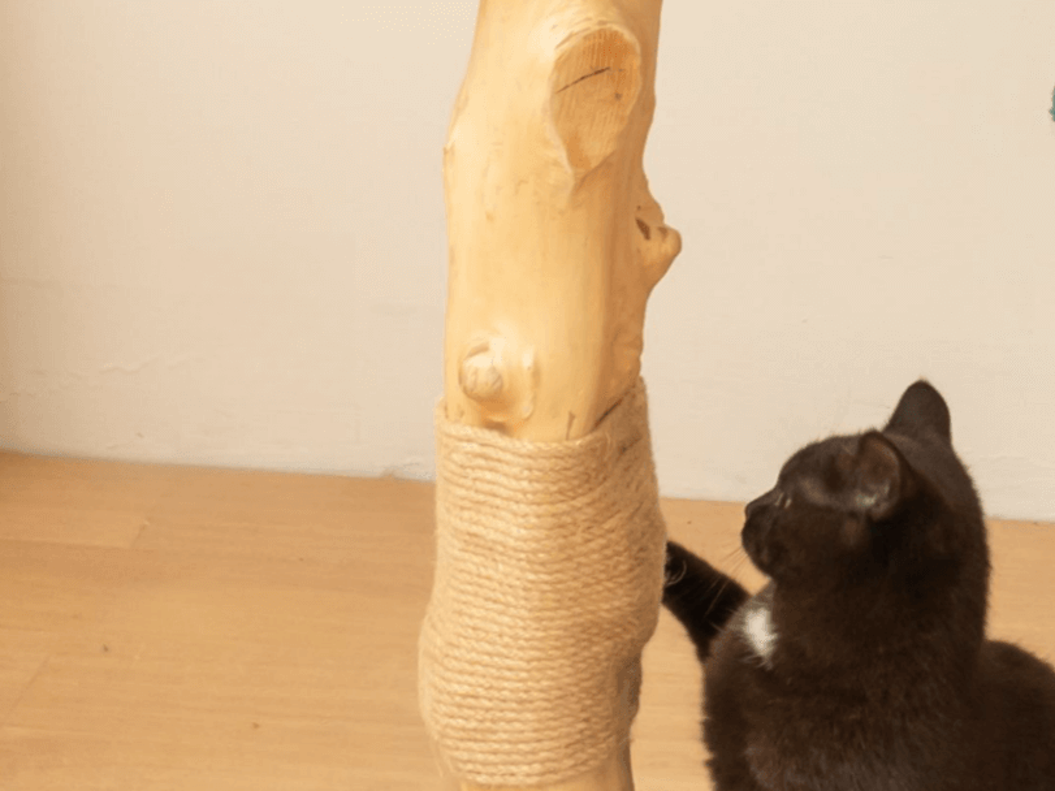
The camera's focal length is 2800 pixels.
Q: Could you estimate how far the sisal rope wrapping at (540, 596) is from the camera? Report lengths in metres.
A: 1.213 m from the camera.
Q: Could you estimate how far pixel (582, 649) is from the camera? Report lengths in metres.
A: 1.235 m from the camera.
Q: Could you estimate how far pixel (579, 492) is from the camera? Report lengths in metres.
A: 1.202 m from the camera.
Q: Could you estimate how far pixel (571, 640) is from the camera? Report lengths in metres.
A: 1.229 m from the camera.
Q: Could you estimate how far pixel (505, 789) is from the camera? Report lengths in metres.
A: 1.247 m from the camera.
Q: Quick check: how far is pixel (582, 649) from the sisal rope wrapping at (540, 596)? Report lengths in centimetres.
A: 3.6 cm
